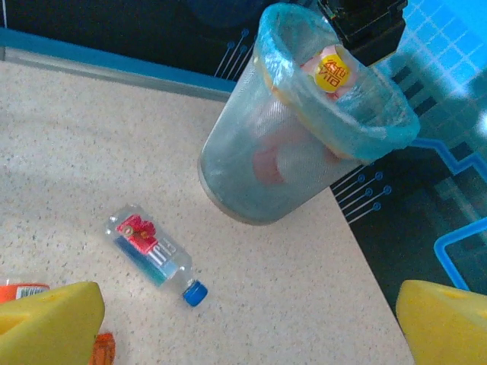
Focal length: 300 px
<question>For the longest reach from an image edge to the bottle at <163, 260>, should the arm enter from the right or left edge?</question>
<answer>right</answer>
<question>Suppose the image is cut down the middle and the two halves trade places. Would the bottle at <163, 260> then sit in the right-hand half?</question>
<answer>yes</answer>
